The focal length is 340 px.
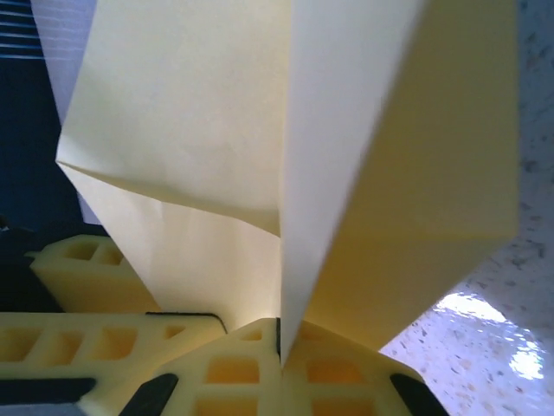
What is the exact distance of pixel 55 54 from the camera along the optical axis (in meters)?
0.51

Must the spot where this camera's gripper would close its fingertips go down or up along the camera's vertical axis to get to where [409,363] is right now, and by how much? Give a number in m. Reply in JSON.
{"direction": "down", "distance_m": 0.018}

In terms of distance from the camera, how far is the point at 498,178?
0.265ft

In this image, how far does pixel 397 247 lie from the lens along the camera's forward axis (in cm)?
9.3

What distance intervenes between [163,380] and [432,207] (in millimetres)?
73

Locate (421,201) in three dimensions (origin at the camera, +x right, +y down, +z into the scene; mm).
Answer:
(37, -3, 88)

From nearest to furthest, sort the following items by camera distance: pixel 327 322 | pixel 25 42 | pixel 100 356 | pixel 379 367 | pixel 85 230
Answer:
pixel 379 367, pixel 100 356, pixel 327 322, pixel 85 230, pixel 25 42

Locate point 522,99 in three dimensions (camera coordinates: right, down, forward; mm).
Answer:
(55, -25, 75)

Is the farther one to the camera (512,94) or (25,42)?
(25,42)

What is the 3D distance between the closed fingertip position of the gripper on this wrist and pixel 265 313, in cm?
1.2

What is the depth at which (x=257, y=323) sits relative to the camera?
86mm

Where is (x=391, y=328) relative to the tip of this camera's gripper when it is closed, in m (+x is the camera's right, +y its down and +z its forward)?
(0.035, 0.003, 0.016)

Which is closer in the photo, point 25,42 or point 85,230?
point 85,230

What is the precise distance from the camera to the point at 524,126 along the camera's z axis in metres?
0.08

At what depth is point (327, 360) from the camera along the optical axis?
7.0 centimetres

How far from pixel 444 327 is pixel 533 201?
46 mm

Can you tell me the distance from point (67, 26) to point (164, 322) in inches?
17.93

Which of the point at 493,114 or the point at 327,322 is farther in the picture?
the point at 327,322

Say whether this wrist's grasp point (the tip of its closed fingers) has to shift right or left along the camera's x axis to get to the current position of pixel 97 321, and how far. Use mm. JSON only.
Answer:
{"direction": "left", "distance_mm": 51}

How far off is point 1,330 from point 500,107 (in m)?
0.13

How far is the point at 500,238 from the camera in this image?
0.08m

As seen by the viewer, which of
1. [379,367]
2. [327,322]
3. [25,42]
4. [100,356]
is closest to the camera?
[379,367]

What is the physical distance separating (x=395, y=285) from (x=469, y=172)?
38mm

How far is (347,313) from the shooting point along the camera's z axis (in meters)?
0.10

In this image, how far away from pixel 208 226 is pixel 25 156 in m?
0.66

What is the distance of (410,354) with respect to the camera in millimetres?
115

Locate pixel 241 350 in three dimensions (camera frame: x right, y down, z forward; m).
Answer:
(-0.008, 0.030, 0.072)
